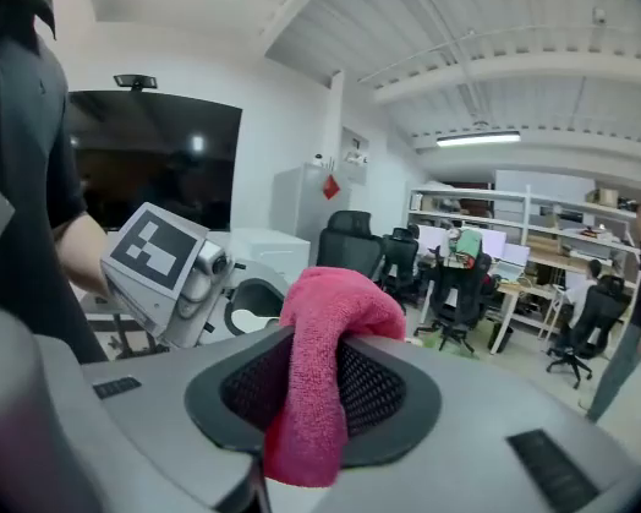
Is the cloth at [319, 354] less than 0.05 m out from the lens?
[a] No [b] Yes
a
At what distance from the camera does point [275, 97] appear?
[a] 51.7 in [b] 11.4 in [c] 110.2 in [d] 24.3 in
a
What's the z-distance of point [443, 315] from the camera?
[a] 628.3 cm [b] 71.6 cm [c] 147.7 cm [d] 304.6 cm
c
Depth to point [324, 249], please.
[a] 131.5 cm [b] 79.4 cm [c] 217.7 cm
a
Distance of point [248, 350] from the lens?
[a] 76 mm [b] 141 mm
a
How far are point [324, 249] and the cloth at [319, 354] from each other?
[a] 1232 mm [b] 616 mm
a
